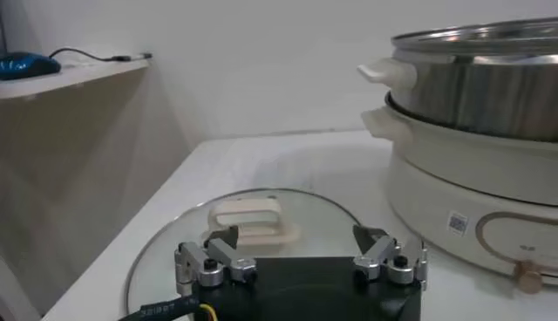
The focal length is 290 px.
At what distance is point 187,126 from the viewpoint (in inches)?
28.21

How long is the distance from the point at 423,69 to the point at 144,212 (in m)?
0.429

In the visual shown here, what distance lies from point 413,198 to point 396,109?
0.101 meters

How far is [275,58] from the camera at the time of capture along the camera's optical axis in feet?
2.090

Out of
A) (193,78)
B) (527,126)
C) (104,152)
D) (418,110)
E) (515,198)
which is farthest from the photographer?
(104,152)

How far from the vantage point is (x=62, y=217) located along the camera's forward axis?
2.771 ft

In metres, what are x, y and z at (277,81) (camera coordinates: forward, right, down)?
(0.658, -0.009, -0.187)

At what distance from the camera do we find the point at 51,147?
74.9 cm

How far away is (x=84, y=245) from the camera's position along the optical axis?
0.885 m

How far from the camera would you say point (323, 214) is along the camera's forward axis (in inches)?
15.34

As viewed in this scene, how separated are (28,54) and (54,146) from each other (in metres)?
0.406

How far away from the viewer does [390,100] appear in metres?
0.342

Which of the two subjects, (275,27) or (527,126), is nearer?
(527,126)

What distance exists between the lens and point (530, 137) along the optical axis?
0.215m

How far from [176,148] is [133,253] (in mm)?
416

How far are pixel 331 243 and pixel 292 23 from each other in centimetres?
47.5

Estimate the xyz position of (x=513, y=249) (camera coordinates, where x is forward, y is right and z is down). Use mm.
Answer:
(253, 207, 76)

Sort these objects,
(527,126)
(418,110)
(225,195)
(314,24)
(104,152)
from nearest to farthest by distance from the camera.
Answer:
(527,126)
(418,110)
(225,195)
(314,24)
(104,152)

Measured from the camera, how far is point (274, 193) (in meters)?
0.451

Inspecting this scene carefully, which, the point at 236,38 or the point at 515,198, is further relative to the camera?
the point at 236,38

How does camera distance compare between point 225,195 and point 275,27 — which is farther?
point 275,27

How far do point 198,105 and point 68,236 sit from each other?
2.012 ft

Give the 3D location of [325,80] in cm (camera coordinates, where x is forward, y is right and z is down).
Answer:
(65.0, 10.0, -18.7)
